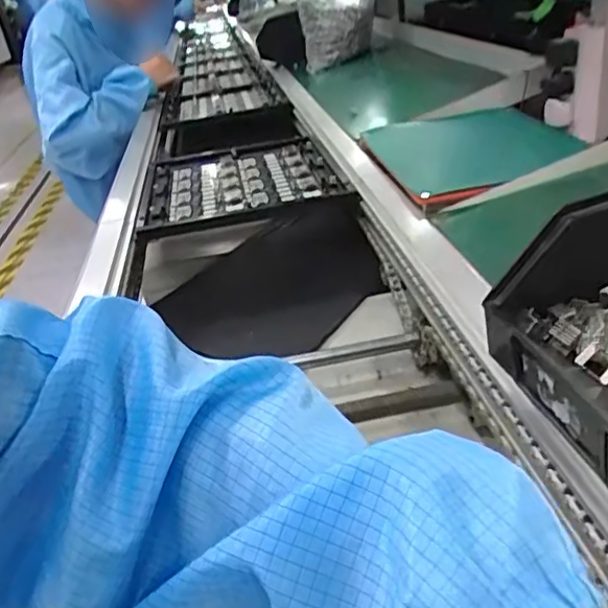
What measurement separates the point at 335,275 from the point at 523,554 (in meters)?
0.646

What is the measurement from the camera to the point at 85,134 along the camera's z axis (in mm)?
1382

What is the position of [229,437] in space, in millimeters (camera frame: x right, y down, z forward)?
(-32, 57, 256)

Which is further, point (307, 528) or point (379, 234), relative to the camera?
point (379, 234)

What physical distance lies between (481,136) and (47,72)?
0.984m

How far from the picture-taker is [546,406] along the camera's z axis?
0.320 m

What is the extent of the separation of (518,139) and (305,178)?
313 millimetres

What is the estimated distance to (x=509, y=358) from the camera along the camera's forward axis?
34.2cm

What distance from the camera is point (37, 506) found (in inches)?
10.61

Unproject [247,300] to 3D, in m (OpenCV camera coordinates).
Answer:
(-0.090, -0.006, 0.947)

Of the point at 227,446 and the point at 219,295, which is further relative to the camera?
the point at 219,295

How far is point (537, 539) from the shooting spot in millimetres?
191

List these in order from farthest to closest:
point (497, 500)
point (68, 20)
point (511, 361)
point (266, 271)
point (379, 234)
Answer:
1. point (68, 20)
2. point (266, 271)
3. point (379, 234)
4. point (511, 361)
5. point (497, 500)

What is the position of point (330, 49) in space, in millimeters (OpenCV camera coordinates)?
(70, -667, 1576)

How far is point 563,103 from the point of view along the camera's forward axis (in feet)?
3.085

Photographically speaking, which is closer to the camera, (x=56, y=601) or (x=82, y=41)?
(x=56, y=601)

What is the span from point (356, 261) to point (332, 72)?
905mm

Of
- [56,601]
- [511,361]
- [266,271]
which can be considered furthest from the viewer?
[266,271]

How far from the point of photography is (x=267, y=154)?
961 mm

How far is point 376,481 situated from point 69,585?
135mm

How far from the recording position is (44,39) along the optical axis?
135.4 cm

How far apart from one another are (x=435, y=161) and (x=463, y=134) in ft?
0.274

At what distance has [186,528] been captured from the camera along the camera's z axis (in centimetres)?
26.7
